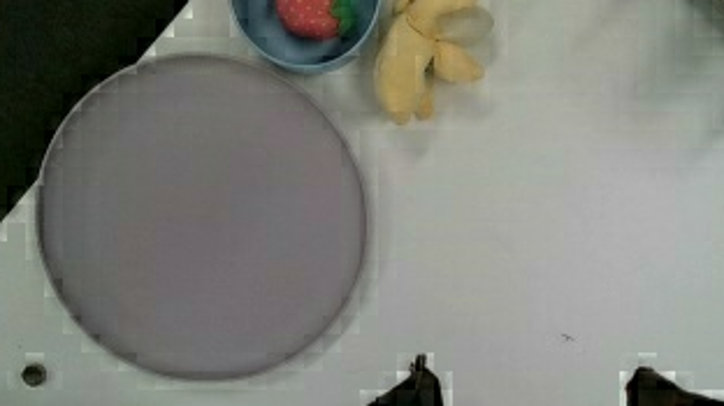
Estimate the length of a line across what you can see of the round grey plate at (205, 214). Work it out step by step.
Real size ≈ 23.7 cm
Opposite edges: (203, 56), (203, 379)
Size in the image = 379 - 56 = 323 px
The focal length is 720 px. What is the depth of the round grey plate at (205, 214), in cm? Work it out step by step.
Distance = focal length × real size / size in the image = 720 × 23.7 / 323 = 52.8 cm
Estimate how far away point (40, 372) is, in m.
0.547
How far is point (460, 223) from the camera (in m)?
0.552
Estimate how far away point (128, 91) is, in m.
0.522
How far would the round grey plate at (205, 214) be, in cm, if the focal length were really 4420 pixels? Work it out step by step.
Distance = focal length × real size / size in the image = 4420 × 23.7 / 323 = 324.3 cm
